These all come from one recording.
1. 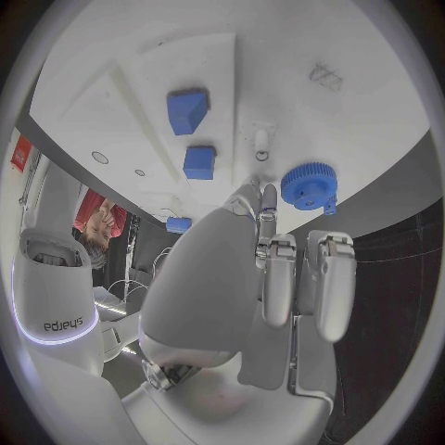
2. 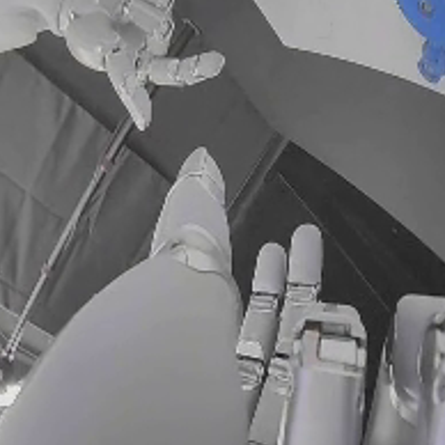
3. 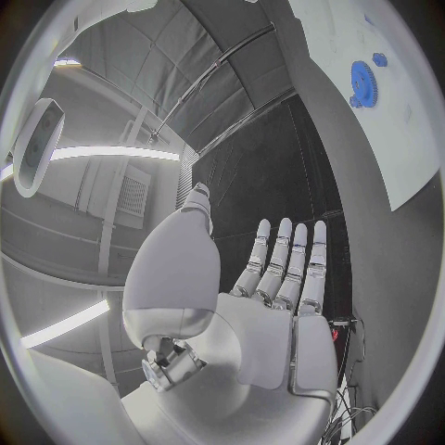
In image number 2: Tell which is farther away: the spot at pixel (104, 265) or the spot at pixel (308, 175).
The spot at pixel (104, 265)
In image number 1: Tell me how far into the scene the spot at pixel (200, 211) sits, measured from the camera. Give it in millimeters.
Around 240 mm
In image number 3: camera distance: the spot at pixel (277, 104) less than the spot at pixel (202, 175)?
Yep
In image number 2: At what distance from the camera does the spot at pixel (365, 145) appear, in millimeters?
Around 402 mm
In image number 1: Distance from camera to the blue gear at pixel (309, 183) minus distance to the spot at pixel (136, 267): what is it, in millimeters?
Around -1117 mm
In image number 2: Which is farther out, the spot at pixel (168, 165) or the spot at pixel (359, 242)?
The spot at pixel (168, 165)
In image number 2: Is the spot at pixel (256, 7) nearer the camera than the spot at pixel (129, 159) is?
Yep
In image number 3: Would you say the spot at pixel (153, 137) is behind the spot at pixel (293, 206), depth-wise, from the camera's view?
Yep
